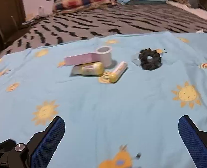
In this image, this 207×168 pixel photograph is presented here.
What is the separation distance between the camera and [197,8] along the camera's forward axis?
108.2 centimetres

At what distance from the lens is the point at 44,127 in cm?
24.6

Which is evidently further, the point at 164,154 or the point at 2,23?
the point at 2,23

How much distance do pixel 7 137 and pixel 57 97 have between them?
146 millimetres

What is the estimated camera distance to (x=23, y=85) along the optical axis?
1.226 feet

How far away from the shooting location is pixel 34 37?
2.650 ft

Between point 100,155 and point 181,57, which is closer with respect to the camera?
point 100,155

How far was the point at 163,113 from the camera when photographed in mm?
220

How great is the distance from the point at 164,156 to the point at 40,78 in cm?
36.0

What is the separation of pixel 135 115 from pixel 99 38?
1.344 feet

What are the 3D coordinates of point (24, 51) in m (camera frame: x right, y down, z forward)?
(-0.380, -0.148, 0.597)

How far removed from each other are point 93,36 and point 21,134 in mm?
501

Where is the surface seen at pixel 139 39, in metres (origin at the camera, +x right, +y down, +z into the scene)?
(0.131, -0.165, 0.503)

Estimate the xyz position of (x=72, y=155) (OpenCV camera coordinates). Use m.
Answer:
(-0.049, 0.108, 0.195)

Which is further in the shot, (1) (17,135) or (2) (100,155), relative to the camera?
(1) (17,135)

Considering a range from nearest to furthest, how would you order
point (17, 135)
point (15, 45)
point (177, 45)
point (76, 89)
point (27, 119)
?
point (17, 135) < point (27, 119) < point (76, 89) < point (177, 45) < point (15, 45)

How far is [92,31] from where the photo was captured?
688 mm

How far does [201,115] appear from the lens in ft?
0.635

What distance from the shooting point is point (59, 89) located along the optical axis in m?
0.331

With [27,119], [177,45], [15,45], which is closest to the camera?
[27,119]

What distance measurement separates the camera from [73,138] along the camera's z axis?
219 mm

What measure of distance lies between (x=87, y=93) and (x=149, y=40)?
1.062 feet

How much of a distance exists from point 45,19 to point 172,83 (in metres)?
1.436
